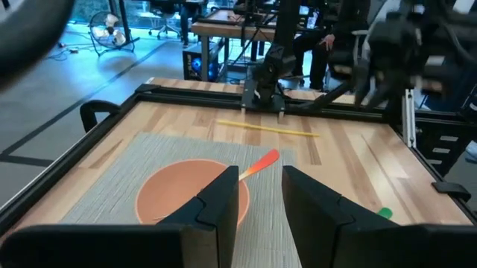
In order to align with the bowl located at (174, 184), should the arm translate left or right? Left
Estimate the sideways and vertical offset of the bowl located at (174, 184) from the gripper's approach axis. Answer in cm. Left 11.1 cm, down 14.1 cm
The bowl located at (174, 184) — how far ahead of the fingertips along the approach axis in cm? 22.6 cm
